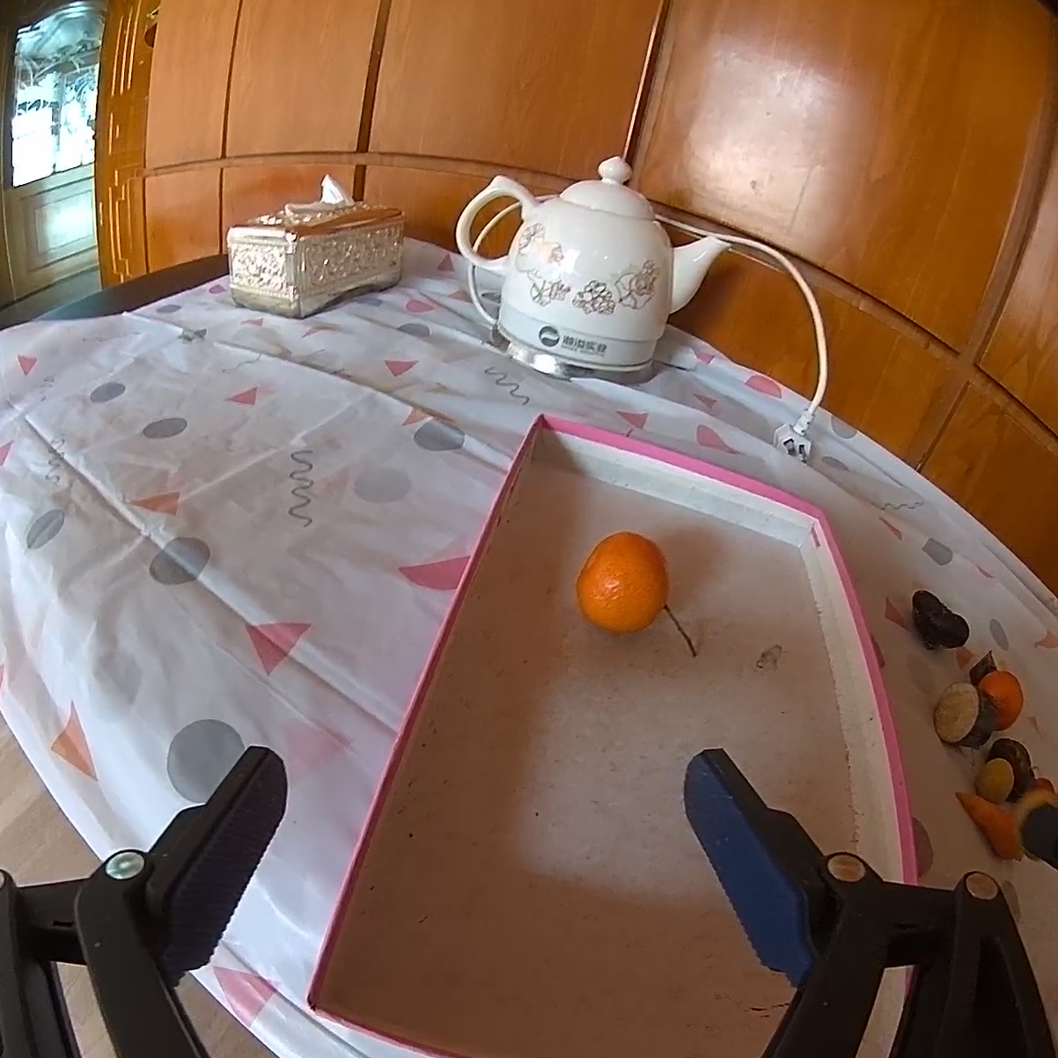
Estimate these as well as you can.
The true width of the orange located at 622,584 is 36 millimeters.
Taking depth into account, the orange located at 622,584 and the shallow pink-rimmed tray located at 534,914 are 121 millimeters apart.
